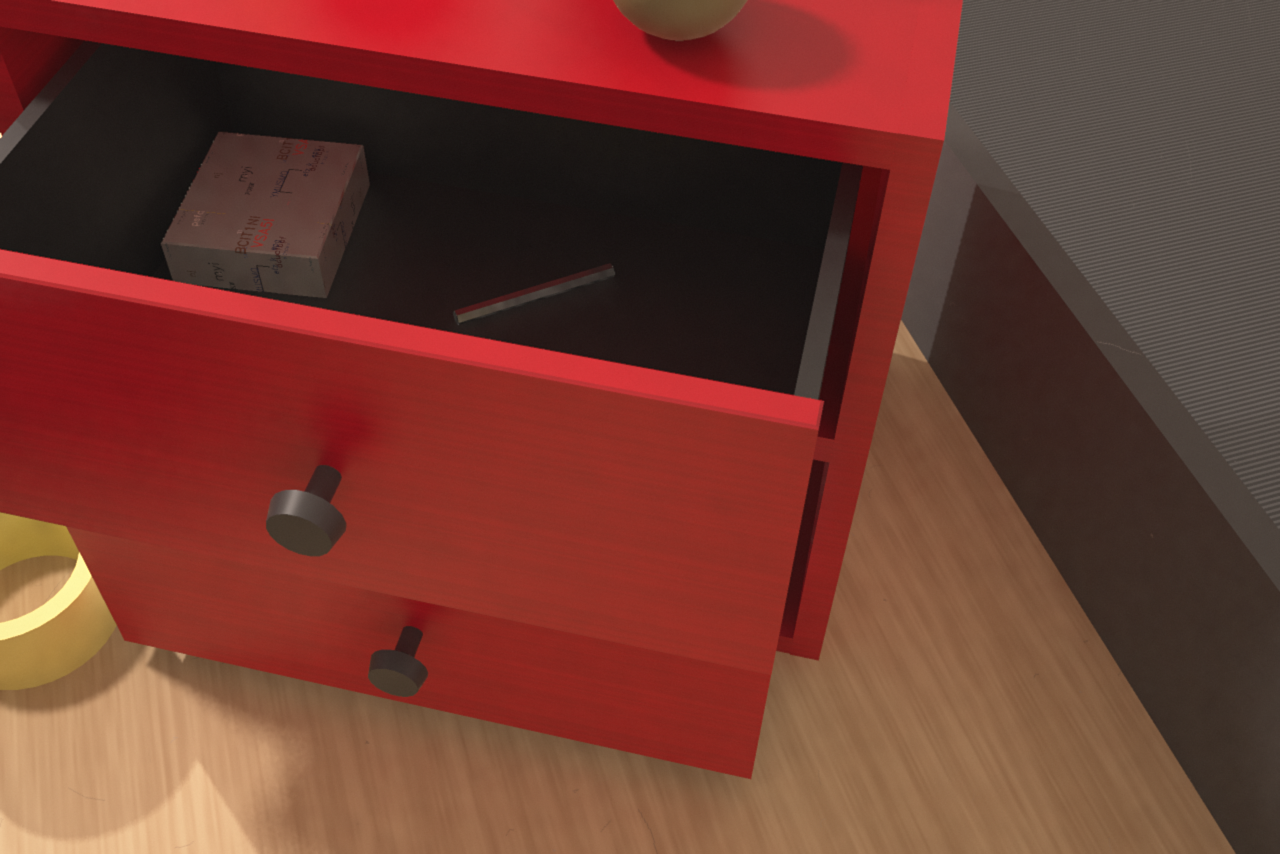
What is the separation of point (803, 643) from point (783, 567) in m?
0.274

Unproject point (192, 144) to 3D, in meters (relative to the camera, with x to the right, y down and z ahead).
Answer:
(-0.221, -0.139, 0.667)

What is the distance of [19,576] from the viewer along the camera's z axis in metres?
0.760

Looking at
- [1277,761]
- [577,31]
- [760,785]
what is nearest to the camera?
[577,31]

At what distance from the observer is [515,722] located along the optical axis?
26.90 inches

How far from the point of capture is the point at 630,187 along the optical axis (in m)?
0.674

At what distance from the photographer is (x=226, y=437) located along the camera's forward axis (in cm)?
48.2

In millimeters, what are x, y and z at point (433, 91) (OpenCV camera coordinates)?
(-77, -125, 504)

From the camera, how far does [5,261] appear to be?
1.462 feet

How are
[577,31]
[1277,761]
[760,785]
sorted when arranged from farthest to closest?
1. [760,785]
2. [1277,761]
3. [577,31]

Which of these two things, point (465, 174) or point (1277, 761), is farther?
point (465, 174)

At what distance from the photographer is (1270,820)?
2.092ft

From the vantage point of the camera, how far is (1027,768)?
0.699 m

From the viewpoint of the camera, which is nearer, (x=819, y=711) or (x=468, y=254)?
(x=468, y=254)

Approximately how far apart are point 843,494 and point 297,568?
0.812ft

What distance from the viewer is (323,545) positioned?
468 mm

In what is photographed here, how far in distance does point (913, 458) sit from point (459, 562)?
1.311ft

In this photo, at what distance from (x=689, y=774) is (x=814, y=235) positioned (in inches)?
11.04

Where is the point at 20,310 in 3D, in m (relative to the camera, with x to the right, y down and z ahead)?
(-0.208, -0.039, 0.453)

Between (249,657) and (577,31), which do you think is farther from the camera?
(249,657)

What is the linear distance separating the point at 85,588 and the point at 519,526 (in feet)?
1.088

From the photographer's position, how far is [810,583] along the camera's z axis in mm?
684

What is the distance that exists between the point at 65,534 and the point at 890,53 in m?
0.518
